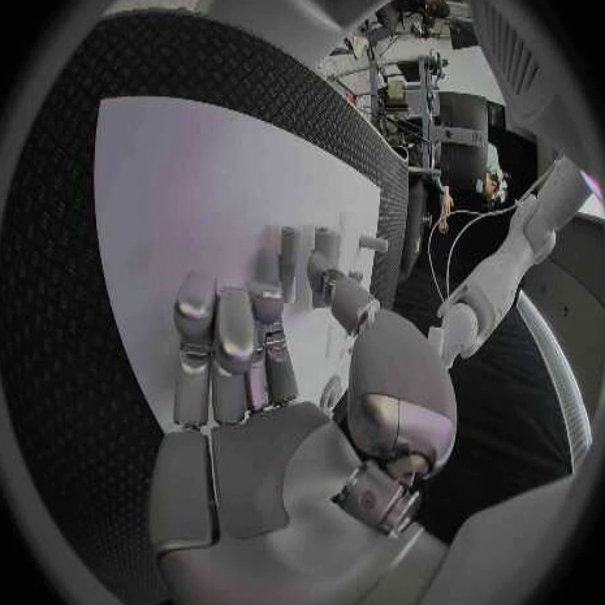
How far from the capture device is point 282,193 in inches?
5.28

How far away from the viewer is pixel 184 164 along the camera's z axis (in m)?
0.076

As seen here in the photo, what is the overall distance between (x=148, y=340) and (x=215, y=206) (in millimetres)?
80

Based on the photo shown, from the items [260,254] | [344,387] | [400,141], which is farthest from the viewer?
[400,141]

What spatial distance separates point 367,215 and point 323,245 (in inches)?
6.70

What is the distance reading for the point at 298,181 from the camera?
5.65 inches

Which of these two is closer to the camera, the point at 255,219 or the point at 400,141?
the point at 255,219

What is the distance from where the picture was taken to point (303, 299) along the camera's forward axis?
0.189 m

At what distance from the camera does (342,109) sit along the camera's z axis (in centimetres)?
16.8

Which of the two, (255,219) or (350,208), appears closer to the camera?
(255,219)

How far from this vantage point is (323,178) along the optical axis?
0.167m

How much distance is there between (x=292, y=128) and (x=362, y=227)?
0.174 metres

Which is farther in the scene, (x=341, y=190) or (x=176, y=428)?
(x=341, y=190)

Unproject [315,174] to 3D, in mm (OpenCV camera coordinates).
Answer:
(13, -103, 157)

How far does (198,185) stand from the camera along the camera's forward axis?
8.5 centimetres

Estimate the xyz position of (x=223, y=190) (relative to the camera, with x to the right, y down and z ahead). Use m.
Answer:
(-0.052, -0.059, 0.098)

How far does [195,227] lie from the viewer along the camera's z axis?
0.300 feet

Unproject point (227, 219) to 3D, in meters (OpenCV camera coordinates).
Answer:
(-0.050, -0.045, 0.105)

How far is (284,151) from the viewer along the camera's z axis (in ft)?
0.408

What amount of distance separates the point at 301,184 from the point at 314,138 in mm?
46

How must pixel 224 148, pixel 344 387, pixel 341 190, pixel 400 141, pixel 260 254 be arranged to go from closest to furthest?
pixel 224 148 → pixel 260 254 → pixel 341 190 → pixel 344 387 → pixel 400 141

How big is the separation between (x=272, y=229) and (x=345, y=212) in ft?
0.392

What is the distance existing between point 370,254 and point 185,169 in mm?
311
